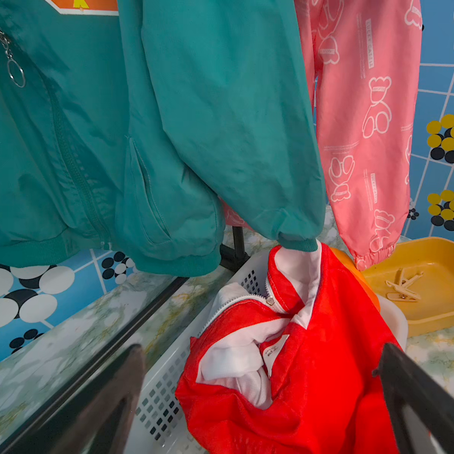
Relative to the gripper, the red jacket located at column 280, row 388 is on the right.
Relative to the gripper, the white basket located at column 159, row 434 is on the left.
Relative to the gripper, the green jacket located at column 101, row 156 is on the left.
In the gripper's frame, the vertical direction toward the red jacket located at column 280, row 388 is down.
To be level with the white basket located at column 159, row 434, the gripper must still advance 11.8 centimeters.
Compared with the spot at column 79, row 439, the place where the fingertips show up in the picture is higher.
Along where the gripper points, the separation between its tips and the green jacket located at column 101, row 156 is 19.7 centimeters.
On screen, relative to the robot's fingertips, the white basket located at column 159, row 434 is lower.
